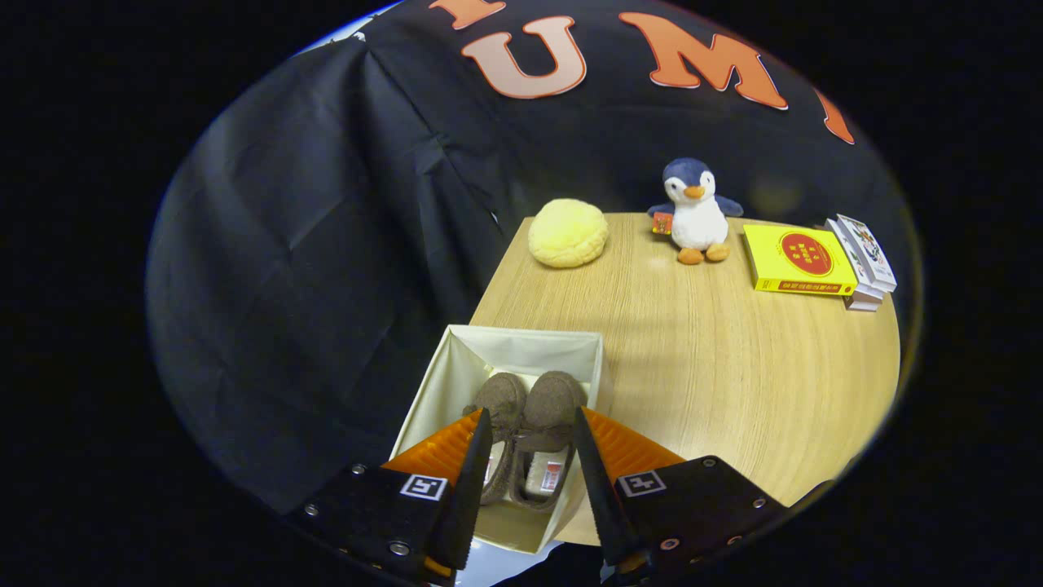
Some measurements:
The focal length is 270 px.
<question>Any idea how wide the small soft toy at (570, 225) is?</question>
<answer>0.156 m</answer>
